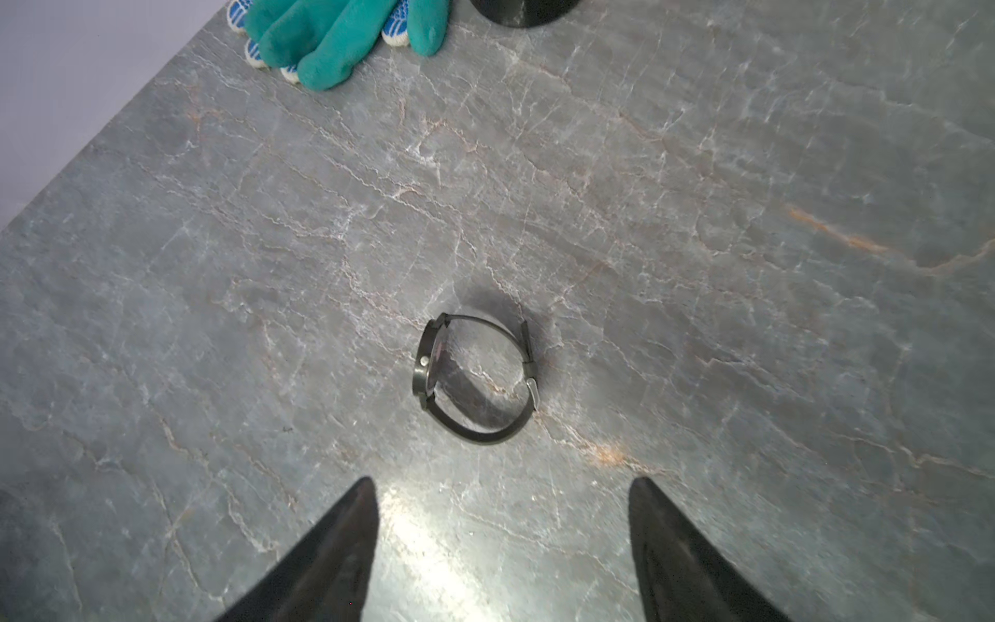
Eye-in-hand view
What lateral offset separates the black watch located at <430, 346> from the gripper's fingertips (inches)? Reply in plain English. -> Relative to the jaws, the side-to-side position of the black watch located at <430, 346> is 1.4 inches to the left.
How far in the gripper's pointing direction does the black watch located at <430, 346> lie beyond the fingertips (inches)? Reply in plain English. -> Only counting the approach direction, the black watch located at <430, 346> is forward of the fingertip plane by 3.4 inches.
